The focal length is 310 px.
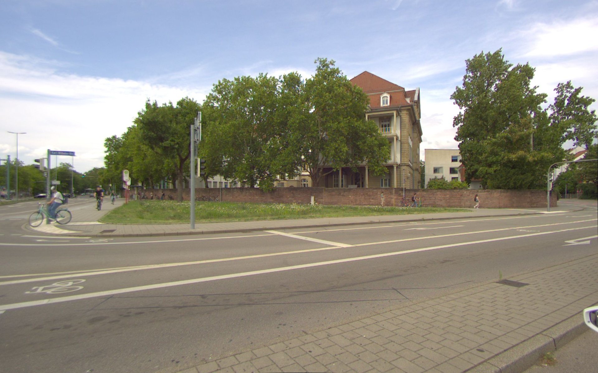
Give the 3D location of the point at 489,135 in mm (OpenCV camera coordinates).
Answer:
(24270, -6557, 39575)

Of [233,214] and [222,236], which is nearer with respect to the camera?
[222,236]

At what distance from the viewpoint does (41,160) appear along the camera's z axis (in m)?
14.8

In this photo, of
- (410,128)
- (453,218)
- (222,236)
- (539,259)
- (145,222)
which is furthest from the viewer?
(410,128)

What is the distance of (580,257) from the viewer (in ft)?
22.0

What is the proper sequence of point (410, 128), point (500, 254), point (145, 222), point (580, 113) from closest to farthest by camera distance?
point (500, 254) < point (145, 222) < point (580, 113) < point (410, 128)

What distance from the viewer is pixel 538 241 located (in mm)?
9740

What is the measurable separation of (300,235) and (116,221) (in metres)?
9.66

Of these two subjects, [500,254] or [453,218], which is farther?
[453,218]

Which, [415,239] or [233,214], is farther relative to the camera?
[233,214]

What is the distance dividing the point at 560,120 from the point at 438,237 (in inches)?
1450

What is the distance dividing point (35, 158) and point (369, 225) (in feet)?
54.3

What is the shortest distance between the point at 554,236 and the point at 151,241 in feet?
46.9

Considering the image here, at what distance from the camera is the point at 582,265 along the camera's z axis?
587 cm

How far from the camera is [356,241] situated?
33.6 ft

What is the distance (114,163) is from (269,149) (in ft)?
132

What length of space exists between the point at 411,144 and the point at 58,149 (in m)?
57.0

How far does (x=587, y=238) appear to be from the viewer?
1052 centimetres

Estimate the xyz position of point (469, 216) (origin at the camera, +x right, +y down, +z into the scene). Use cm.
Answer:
(1223, 196, 2231)

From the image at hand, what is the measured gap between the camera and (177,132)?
94.1ft

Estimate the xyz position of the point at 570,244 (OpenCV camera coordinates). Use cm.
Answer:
(805, 160, 918)

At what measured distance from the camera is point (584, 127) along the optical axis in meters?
35.1

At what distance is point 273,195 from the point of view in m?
45.8
